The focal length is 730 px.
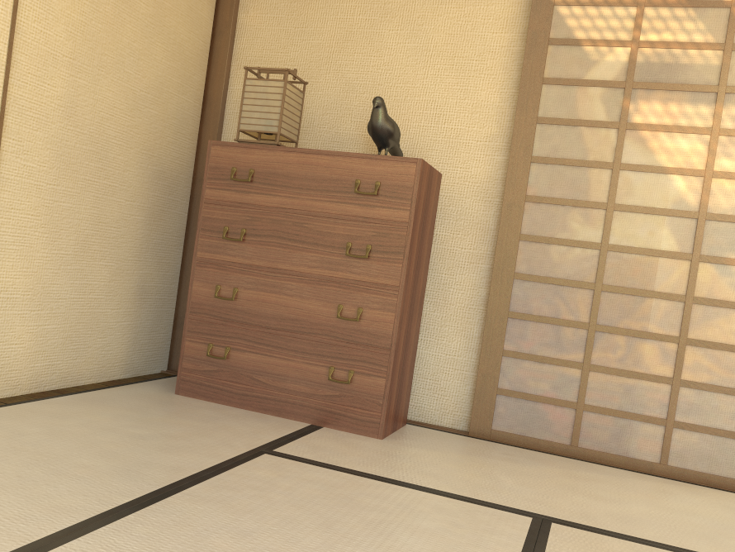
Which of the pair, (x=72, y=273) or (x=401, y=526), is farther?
(x=72, y=273)

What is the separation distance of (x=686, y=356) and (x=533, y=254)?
0.79 metres

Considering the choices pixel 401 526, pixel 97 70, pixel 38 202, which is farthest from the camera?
pixel 97 70

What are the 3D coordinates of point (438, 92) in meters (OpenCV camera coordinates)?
(0.35, -0.90, 3.65)

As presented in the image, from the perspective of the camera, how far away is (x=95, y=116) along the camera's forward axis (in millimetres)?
3189

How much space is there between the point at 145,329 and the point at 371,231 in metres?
1.41

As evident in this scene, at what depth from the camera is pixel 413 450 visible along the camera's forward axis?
2.97 metres

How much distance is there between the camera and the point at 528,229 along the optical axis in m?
3.40

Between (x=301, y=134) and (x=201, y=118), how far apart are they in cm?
58

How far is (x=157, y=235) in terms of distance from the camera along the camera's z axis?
12.3 ft

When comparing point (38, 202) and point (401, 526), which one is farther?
point (38, 202)

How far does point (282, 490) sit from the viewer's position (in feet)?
7.28

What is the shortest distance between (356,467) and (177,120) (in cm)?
212

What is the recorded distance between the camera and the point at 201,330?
11.0ft

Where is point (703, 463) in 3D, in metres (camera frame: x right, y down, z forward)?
(1.43, 0.80, 3.14)

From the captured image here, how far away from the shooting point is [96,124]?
3200mm

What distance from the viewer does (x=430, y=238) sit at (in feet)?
11.2

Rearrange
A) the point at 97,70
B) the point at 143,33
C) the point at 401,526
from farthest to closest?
the point at 143,33
the point at 97,70
the point at 401,526

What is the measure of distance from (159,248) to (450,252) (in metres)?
1.50

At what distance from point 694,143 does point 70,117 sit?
2.66 m

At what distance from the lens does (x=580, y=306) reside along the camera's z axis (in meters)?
3.32

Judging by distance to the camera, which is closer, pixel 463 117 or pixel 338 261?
pixel 338 261

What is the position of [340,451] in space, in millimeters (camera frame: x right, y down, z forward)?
(-103, 670, 2784)
